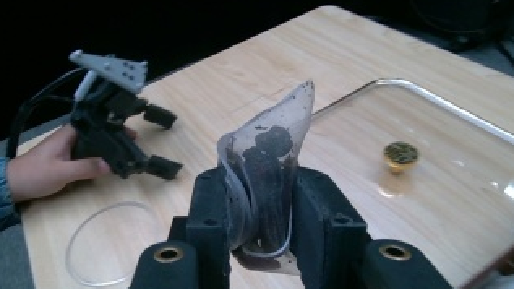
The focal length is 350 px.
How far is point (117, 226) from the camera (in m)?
0.384
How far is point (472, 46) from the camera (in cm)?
159.5
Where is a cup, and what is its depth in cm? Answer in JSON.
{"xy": [109, 244], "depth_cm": 36.9}
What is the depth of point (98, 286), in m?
0.338
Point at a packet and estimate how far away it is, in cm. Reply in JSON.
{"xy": [268, 150], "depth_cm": 10.1}
